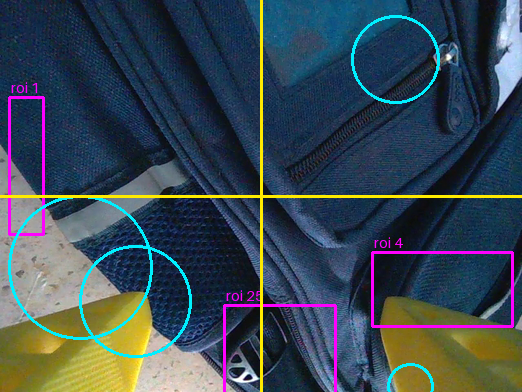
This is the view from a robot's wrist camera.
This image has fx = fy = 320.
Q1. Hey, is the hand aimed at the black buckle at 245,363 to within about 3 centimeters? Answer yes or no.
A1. no

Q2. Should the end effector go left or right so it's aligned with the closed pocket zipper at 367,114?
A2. right

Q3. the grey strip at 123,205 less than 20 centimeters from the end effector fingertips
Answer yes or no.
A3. yes

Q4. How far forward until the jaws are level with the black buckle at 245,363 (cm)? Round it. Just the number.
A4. 3

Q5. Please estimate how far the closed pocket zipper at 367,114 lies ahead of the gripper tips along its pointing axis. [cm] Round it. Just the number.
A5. 6

